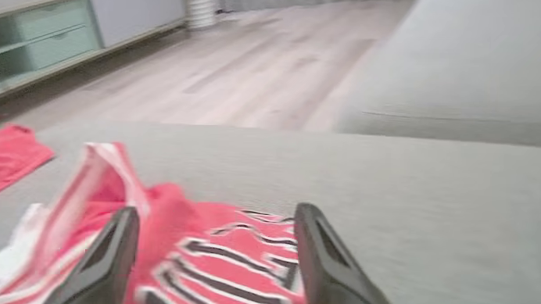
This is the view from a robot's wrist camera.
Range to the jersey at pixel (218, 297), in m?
0.152m.

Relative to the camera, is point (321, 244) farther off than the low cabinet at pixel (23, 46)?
No.

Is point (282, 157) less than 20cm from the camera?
No.

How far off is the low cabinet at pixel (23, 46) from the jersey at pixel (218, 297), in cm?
220.4cm.

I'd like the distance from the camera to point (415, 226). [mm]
254mm.

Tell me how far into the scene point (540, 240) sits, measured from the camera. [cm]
23.5cm.

